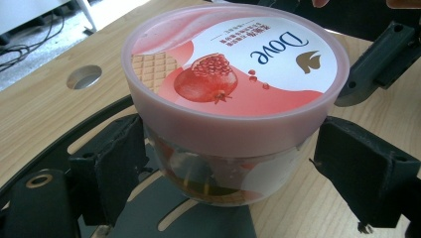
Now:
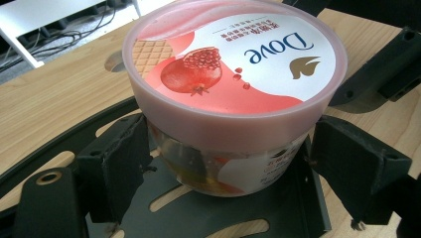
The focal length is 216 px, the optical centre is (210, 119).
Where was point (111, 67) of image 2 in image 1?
[73, 85]
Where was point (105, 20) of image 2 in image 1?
[54, 30]
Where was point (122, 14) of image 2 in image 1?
[72, 22]
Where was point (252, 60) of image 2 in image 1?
moved
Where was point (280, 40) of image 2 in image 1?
moved
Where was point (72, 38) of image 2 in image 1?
[19, 52]
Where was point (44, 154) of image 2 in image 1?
[28, 168]
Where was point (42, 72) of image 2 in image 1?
[3, 98]
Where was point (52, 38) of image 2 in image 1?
out of view
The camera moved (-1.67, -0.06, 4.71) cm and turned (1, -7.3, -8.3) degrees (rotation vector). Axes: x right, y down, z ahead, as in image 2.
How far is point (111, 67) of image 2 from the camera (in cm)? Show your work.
Same point in image 1: (73, 85)
Lens distortion: small
Corrected for the turn = (73, 85) rotated by (-1, 7.3, 8.3) degrees = (115, 75)
Disparity in y = 75 - 67 = 8 px, too small to triangulate
Depth by eye: about 26.7 cm
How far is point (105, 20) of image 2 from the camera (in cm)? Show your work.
Same point in image 1: (54, 30)
Lens distortion: small
Corrected for the turn = (54, 30) rotated by (-1, 7.3, 8.3) degrees = (106, 23)
Disparity in y = 23 - 20 = 3 px, too small to triangulate
Depth by eye: about 171.1 cm
